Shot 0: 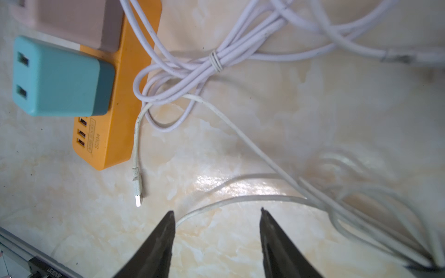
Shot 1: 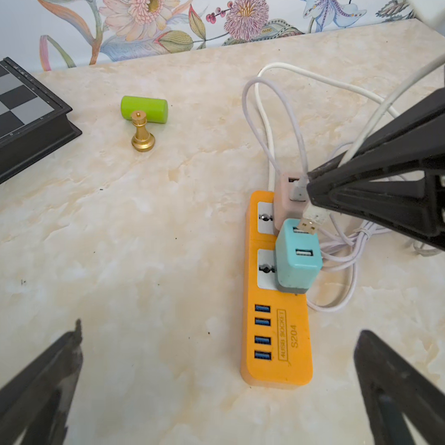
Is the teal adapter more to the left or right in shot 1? right
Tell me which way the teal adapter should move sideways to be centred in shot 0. right
